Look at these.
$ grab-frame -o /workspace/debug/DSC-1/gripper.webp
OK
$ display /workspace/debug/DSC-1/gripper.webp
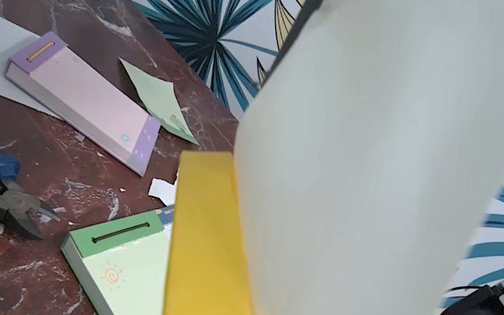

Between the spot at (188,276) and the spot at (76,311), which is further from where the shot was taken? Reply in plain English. Of the spot at (76,311) and the spot at (188,276), the one with the larger depth is the spot at (76,311).
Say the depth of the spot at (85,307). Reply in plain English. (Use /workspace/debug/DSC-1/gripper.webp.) The distance between the camera and the spot at (85,307) comes out to 9.2 inches.
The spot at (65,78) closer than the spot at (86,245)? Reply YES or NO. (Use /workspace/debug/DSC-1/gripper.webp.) NO.
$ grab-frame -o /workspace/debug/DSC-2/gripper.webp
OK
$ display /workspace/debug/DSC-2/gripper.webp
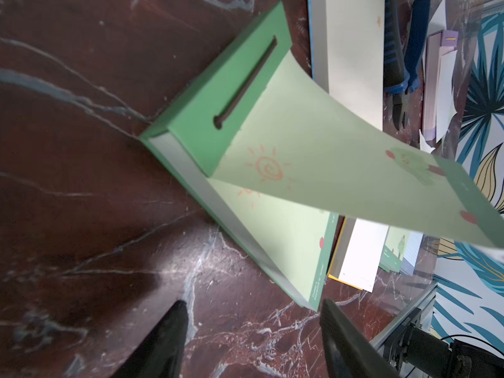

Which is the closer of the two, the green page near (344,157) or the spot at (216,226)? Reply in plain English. Of the green page near (344,157) and the spot at (216,226), the camera is closer to the green page near (344,157).
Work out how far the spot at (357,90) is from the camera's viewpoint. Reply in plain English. The range from the camera to the spot at (357,90) is 7.0 inches.
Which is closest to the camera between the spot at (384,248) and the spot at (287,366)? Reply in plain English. In this photo, of the spot at (384,248) and the spot at (287,366), the one closer to the camera is the spot at (287,366).
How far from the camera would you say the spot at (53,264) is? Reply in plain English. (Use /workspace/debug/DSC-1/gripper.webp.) The spot at (53,264) sits 9.4 inches from the camera.
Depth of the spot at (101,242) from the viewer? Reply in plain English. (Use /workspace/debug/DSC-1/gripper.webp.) From where the picture was taken, the spot at (101,242) is about 10.2 inches away.
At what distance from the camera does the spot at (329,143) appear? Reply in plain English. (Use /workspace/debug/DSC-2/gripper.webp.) In camera coordinates, the spot at (329,143) has a depth of 3.9 inches.
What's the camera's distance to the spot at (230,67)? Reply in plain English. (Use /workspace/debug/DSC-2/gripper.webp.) The camera is separated from the spot at (230,67) by 2.9 inches.
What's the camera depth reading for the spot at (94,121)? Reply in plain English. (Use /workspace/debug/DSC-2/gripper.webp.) The distance between the lens and the spot at (94,121) is 3.3 inches.
